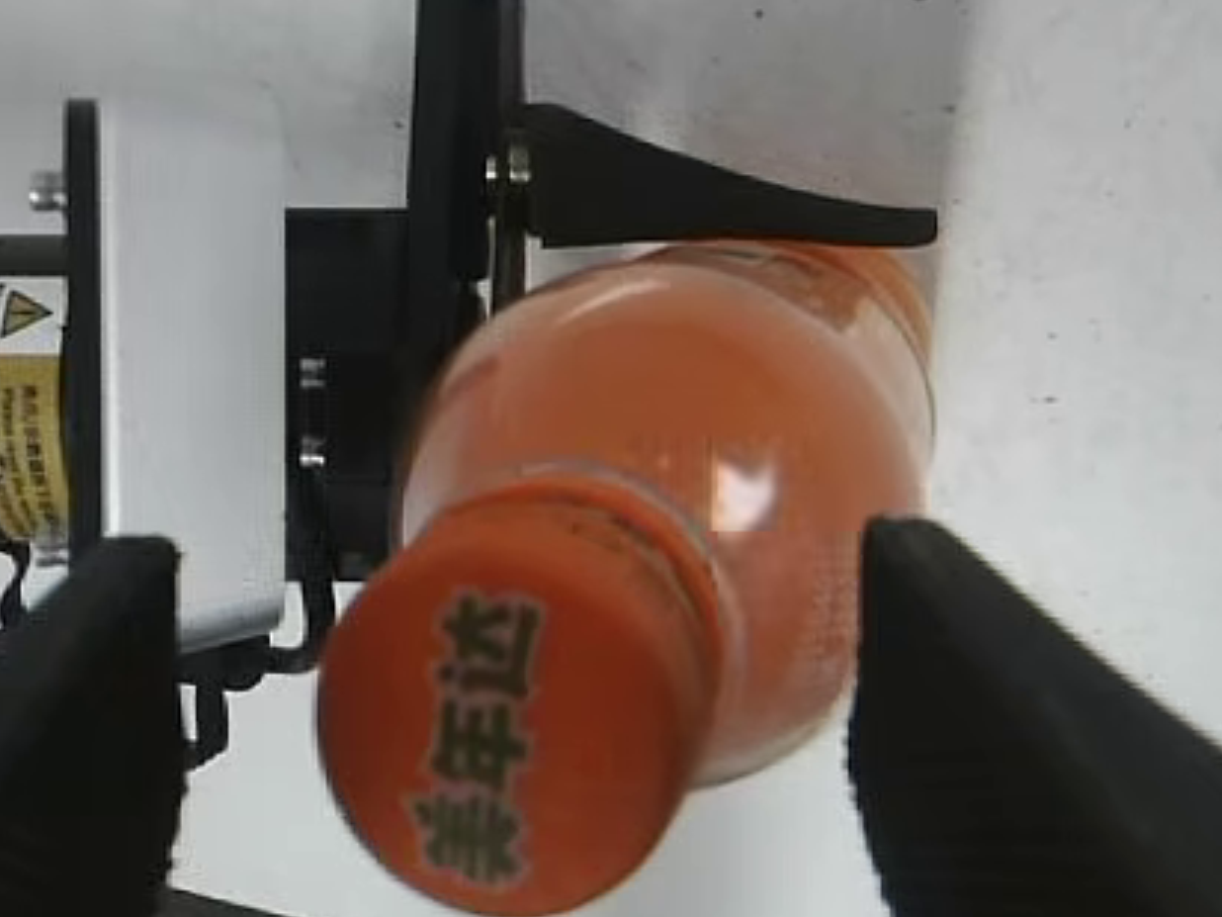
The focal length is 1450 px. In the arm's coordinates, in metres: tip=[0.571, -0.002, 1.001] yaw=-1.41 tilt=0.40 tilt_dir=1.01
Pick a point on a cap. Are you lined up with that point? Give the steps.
Cap: pixel (517, 731)
Going straight down, the gripper lands at: (520, 640)
Gap right in the image ≈ 0.004 m
Gap up in the image ≈ -0.001 m
Image right, in the arm's axes = (cos(yaw), sin(yaw)) = (cos(-1.41), sin(-1.41)) = (0.160, -0.987)
Image up, in the arm's axes = (-sin(yaw), cos(yaw)) = (0.987, 0.160)
Move = gap right · image right + gap up · image up = 0.004 · (0.160, -0.987) + (-0.001) · (0.987, 0.160) = (0.000, -0.004) m
Target = tip + move = (0.571, -0.002) + (0.000, -0.004) = (0.571, -0.006) m
Distance to move = √(0.000² + (-0.004)²) = 0.004 m
Lined up (within 0.02 m)? 0.004 < 0.02, so yes
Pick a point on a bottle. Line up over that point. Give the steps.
Bottle: pixel (737, 434)
Going straight down, the gripper lands at: (520, 640)
Gap right in the image ≈ 0.013 m
Gap up in the image ≈ 0.012 m
Image right, in the arm's axes = (cos(yaw), sin(yaw)) = (cos(-1.41), sin(-1.41)) = (0.160, -0.987)
Image up, in the arm's axes = (-sin(yaw), cos(yaw)) = (0.987, 0.160)
Move = gap right · image right + gap up · image up = 0.013 · (0.160, -0.987) + 0.012 · (0.987, 0.160) = (0.014, -0.011) m
Target = tip + move = (0.571, -0.002) + (0.014, -0.011) = (0.585, -0.013) m
Distance to move = √(0.014² + (-0.011)²) = 0.018 m
Lined up to begin with (within 0.02 m)? 0.018 < 0.02, so yes
